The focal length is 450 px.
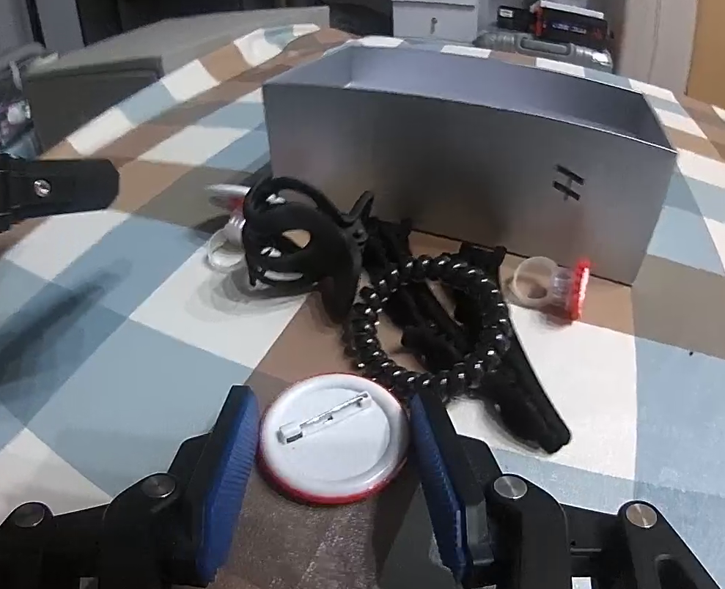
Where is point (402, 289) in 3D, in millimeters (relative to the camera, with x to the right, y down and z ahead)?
(14, -2, 155)

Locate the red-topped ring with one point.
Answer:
(556, 283)

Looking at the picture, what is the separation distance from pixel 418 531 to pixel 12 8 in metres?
3.589

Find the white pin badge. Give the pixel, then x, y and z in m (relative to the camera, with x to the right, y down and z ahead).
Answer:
[333,437], at (-0.008, 0.040, 0.121)

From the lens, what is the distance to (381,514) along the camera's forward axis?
11.0 centimetres

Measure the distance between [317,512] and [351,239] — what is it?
0.278 feet

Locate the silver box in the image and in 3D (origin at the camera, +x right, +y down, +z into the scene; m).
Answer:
(472, 163), at (0.045, -0.053, 0.174)

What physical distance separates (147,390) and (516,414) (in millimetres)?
119

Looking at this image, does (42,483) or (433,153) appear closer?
(42,483)

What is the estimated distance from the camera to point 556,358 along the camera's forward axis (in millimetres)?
148

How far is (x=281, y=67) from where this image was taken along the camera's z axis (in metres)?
0.468

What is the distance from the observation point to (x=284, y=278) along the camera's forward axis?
17.2 centimetres

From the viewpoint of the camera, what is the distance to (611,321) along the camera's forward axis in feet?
0.522

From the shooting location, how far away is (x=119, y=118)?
0.348 metres

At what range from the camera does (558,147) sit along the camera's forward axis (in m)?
0.152

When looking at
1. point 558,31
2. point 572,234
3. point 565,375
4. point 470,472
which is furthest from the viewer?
point 558,31

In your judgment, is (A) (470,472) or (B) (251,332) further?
(B) (251,332)

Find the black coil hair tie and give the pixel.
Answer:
(435, 316)

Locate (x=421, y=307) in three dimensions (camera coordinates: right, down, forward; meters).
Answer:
(0.020, 0.004, 0.152)

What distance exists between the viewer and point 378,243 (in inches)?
7.13

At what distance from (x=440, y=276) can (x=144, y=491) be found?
0.110m
